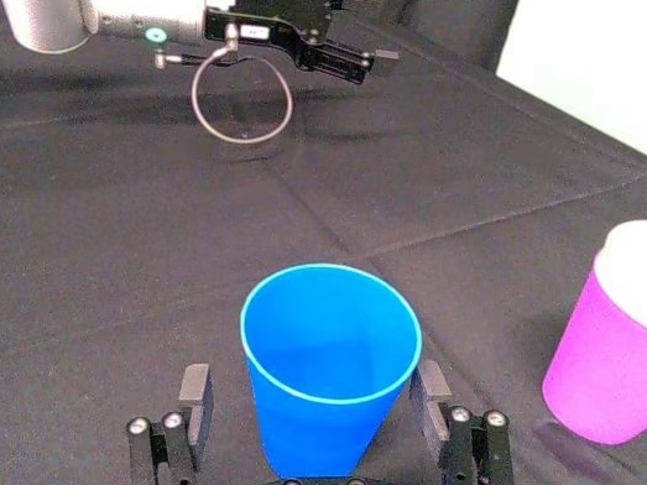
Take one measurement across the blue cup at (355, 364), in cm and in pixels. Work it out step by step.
Physical span ≈ 5.9 cm
Edges: (252, 384), (421, 352)
Span in pixels = √((421 − 252)² + (384 − 352)²) = 172 px
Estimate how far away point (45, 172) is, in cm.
38.3
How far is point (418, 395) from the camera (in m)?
0.17
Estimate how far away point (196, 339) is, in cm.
26.5
